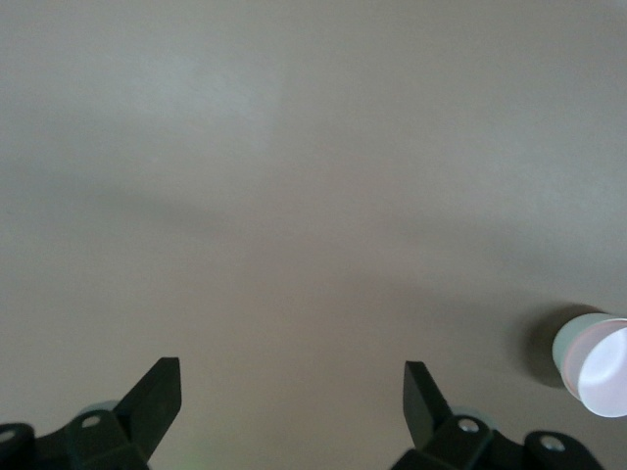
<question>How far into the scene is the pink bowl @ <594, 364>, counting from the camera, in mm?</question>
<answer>Maybe 448 mm.</answer>
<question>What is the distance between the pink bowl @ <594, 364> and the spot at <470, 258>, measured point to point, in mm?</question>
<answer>The distance is about 186 mm.</answer>
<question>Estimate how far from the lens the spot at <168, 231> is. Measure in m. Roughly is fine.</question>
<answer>Approximately 0.51 m.</answer>
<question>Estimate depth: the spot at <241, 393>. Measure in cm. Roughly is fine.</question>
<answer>Looks like 54 cm.</answer>
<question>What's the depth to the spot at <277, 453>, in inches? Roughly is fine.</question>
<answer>Depth: 22 in.</answer>
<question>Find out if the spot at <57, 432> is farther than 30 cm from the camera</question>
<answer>no</answer>
